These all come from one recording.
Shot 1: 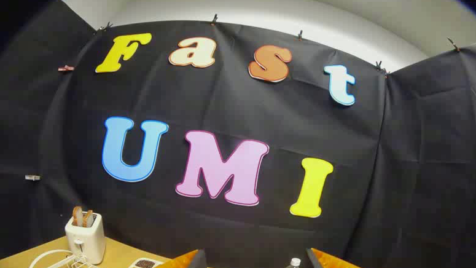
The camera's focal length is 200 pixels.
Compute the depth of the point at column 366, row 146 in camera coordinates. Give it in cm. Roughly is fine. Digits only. 87
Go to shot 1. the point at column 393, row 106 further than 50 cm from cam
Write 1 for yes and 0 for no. 1
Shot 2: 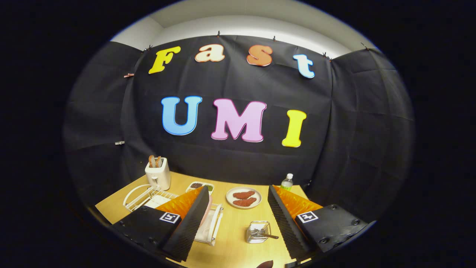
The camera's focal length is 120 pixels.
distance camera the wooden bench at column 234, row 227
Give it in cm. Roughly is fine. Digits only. 39
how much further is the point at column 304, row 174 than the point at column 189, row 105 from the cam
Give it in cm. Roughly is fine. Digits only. 14
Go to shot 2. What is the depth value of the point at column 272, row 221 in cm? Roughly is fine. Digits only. 43
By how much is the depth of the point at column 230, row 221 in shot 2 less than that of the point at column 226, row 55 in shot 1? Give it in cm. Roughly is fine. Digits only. 50
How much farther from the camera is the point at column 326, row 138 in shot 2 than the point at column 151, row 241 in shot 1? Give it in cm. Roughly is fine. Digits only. 15
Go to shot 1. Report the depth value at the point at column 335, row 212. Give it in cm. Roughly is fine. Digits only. 79
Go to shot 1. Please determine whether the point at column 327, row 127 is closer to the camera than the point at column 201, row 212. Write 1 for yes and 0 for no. 0
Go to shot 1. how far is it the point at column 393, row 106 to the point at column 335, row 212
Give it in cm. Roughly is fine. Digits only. 75
